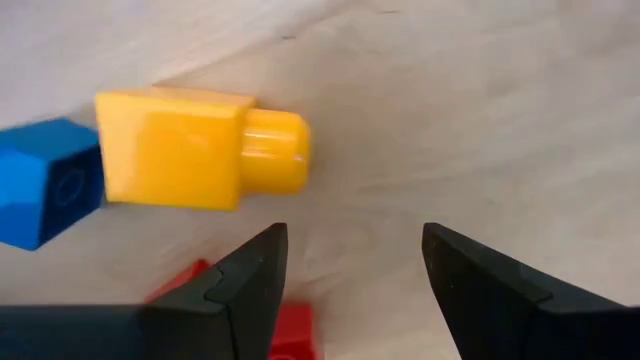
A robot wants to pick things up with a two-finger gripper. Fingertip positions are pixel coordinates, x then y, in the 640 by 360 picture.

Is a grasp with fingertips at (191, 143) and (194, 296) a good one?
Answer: No

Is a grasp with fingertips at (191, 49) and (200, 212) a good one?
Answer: Yes

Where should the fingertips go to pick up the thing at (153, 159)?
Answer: [[149, 15], [266, 226]]

